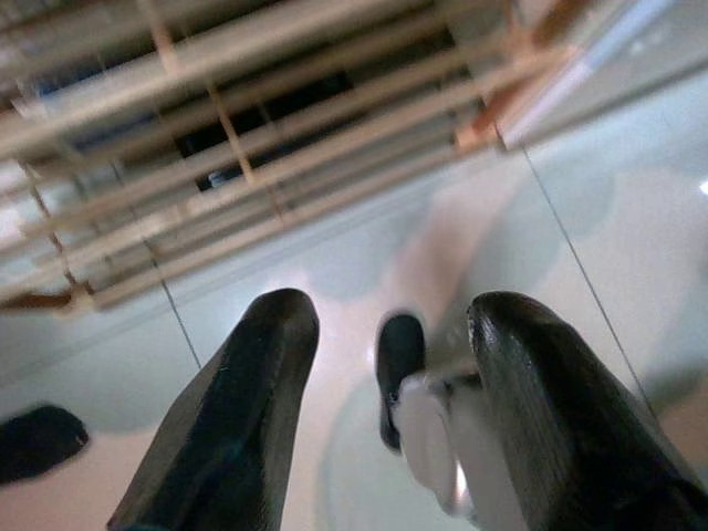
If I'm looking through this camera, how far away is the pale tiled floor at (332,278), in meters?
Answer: Looks like 0.650m.
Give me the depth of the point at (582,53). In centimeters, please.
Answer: Its depth is about 44.0cm.
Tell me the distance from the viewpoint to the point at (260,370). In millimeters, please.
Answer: Around 69mm.
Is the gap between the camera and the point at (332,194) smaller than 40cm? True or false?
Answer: False
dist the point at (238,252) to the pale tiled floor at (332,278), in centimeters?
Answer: roughly 13.7cm
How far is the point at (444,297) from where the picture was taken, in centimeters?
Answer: It's 66.3cm away.
